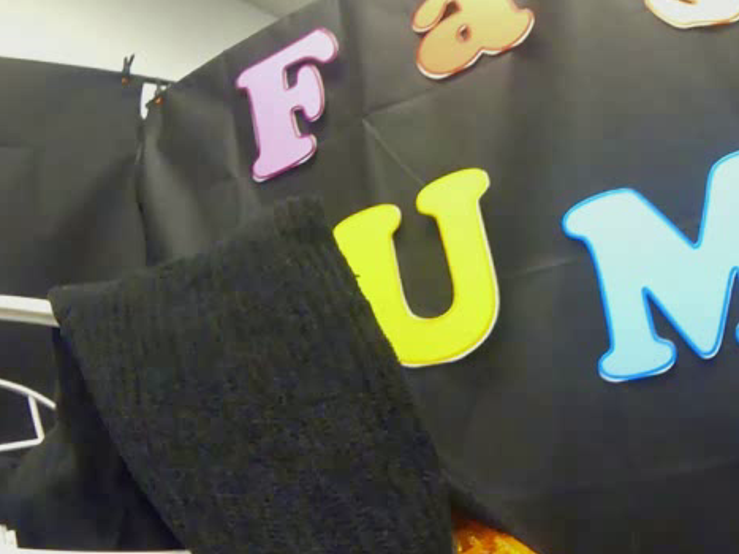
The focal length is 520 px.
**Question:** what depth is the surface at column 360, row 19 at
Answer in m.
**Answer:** Roughly 0.950 metres.

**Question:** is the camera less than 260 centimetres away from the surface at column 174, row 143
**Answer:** yes

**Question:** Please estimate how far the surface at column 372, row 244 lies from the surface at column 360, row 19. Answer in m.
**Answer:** Roughly 0.568 metres in a straight line.

